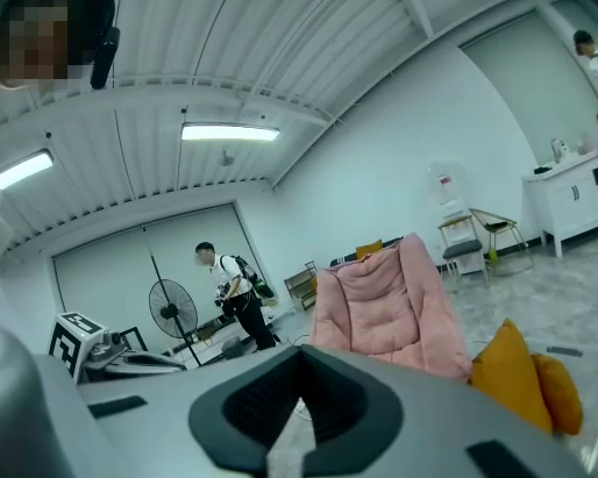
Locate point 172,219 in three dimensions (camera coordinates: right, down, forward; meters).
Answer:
(-2.220, -0.390, 2.706)

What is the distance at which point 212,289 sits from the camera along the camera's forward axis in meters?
2.734

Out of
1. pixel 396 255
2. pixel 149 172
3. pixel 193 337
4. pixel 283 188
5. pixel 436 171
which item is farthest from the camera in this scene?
pixel 283 188

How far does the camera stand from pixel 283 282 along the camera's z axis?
10.928 feet

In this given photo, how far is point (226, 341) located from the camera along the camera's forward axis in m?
2.294

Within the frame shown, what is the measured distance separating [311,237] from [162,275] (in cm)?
278.7

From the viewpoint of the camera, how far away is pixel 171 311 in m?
1.722

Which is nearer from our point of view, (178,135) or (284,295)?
(178,135)

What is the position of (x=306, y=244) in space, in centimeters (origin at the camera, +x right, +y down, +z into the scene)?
(16.0, 12.1, 369.3)

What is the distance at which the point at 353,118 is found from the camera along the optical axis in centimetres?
233.5

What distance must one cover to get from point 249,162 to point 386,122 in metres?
2.299

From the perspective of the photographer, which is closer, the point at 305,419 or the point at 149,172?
the point at 305,419

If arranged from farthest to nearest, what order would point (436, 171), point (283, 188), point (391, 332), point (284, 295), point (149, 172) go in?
point (283, 188) → point (284, 295) → point (149, 172) → point (436, 171) → point (391, 332)

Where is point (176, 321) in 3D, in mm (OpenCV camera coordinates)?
(-1491, 964, 1706)

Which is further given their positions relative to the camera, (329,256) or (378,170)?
(329,256)

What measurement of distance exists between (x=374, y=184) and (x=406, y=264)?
1943 mm

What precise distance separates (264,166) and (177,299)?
2800mm

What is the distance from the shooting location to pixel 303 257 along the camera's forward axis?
3.788 meters

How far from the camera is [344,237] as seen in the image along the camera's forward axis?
2.974 metres

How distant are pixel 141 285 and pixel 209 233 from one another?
147.0 cm

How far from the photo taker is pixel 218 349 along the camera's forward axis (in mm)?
2190

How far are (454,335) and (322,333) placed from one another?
563mm

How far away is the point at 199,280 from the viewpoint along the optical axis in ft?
8.719
